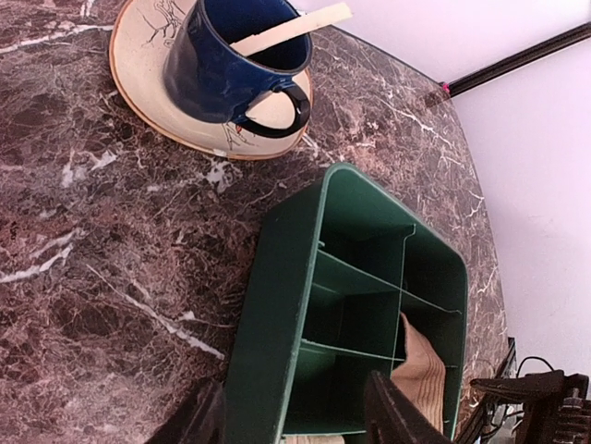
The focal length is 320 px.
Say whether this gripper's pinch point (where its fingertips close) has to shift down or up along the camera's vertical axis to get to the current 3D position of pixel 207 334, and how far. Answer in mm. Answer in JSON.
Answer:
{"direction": "down", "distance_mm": 28}

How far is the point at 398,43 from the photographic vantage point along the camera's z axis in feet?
1.723

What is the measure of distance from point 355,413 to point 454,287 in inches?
6.98

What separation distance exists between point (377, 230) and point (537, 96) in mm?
726

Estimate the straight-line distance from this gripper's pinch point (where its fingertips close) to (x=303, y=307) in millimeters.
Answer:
76

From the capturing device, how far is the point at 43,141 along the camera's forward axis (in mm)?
166

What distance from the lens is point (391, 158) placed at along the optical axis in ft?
1.392

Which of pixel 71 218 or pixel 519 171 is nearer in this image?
pixel 71 218

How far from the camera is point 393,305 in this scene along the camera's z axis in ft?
0.823

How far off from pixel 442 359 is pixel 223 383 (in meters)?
0.229

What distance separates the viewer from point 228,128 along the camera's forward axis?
0.251m

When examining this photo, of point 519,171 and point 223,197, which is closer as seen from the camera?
point 223,197

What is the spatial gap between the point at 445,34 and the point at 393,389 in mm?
672

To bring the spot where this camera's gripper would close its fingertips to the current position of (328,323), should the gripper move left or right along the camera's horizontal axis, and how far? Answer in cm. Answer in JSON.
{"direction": "right", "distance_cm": 3.5}

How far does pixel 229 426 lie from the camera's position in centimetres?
17.5

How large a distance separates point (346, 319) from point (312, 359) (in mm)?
49

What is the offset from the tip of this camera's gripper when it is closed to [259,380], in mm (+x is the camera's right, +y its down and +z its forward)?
(-19, 40, 80)

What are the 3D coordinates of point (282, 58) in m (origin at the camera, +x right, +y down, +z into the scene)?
(-0.004, -0.124, 0.218)

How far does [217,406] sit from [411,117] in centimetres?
54.6

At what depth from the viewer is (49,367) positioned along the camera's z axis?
14.1cm

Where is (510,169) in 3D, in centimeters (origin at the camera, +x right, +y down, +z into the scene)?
(58.8, -14.2, 69.1)

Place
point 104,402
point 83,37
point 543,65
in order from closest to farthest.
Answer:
point 104,402 < point 83,37 < point 543,65

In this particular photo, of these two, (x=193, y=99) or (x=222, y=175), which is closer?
(x=193, y=99)

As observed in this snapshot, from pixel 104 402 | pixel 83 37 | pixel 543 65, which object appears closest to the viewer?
pixel 104 402

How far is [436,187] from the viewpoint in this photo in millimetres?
505

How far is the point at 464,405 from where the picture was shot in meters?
0.443

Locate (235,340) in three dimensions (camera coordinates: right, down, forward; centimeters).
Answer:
(-3.7, 8.4, 21.6)
